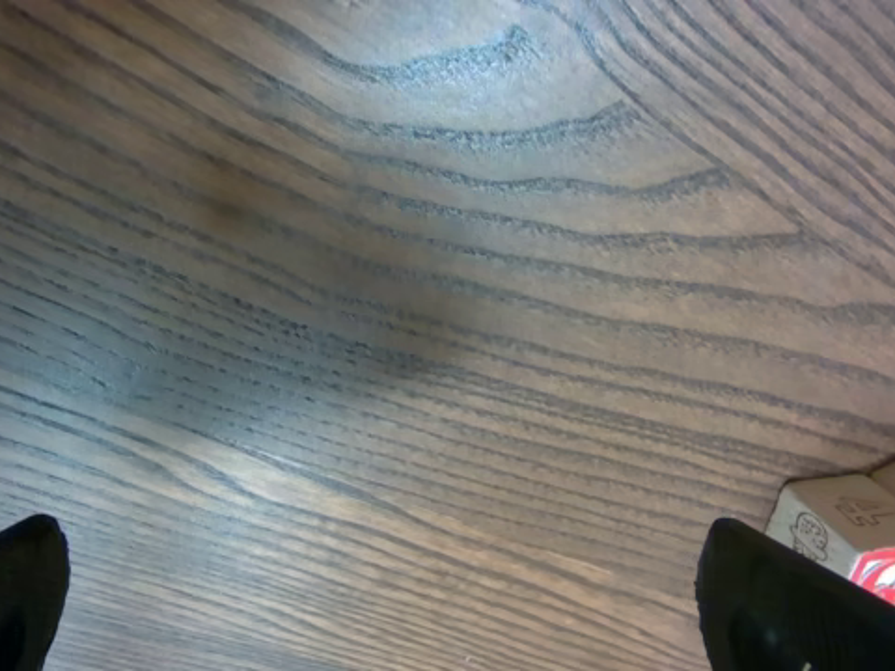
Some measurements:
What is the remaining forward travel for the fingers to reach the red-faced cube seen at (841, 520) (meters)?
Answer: approximately 0.069 m
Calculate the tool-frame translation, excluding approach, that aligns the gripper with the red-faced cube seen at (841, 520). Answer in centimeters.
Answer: 14.4 cm to the right, then 5.9 cm down
